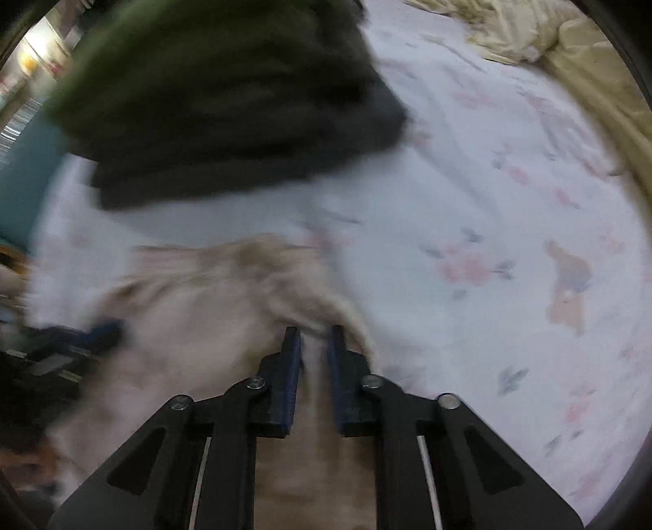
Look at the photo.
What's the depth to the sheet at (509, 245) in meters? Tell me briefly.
It's about 0.129m away.
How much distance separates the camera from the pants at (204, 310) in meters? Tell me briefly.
I'd estimate 0.131m.
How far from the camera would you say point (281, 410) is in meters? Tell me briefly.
Around 0.068m.
